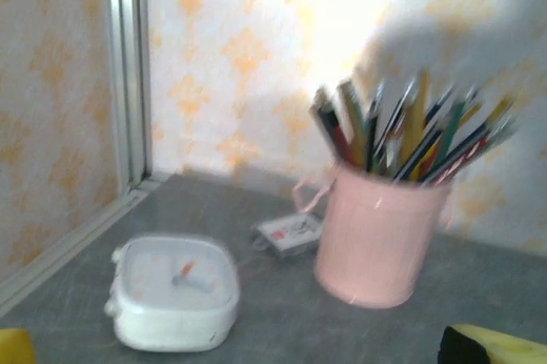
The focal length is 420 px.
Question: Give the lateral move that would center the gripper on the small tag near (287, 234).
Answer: right: 5.5 centimetres

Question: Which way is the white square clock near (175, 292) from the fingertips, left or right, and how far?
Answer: left: 4.3 centimetres

